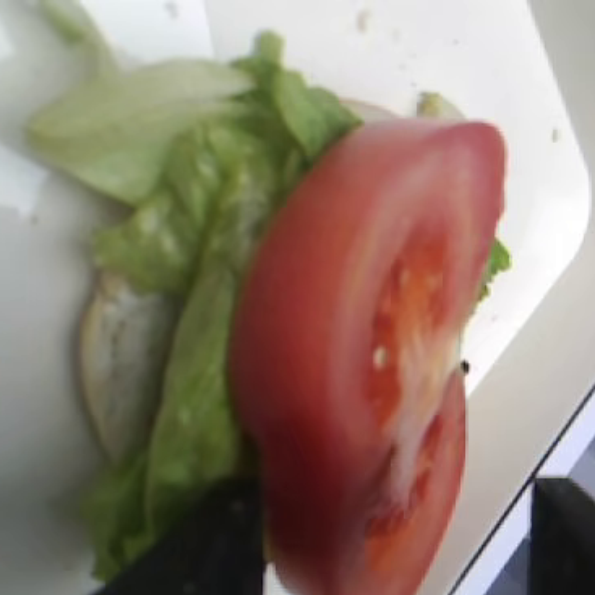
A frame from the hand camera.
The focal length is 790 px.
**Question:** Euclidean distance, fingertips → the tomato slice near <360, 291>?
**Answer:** Looks like 3.9 cm.

